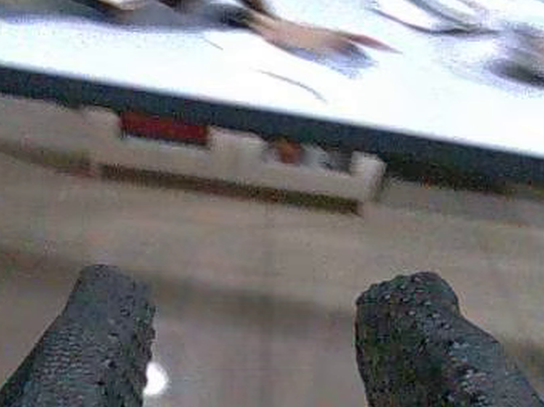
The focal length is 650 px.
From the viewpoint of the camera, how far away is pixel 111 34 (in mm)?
468

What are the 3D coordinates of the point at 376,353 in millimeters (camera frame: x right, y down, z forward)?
(16, 23, 99)

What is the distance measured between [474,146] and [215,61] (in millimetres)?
177

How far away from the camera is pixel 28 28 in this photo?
1.488 feet

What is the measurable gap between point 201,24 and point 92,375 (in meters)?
0.473

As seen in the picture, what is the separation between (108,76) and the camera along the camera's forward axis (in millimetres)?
401

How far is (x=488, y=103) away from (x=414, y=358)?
0.405 m

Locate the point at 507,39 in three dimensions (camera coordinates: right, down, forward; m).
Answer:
(0.176, -0.122, 0.513)

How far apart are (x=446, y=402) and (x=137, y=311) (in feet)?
0.142

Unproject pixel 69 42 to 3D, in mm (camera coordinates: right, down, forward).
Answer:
(-139, -110, 441)

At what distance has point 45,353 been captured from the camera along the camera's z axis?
0.232ft

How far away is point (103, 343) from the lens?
74 millimetres

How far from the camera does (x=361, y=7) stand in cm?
64.3

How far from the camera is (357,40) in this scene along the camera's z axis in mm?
535

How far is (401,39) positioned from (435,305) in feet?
1.660

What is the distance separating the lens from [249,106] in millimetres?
398

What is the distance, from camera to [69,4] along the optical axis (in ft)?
1.670
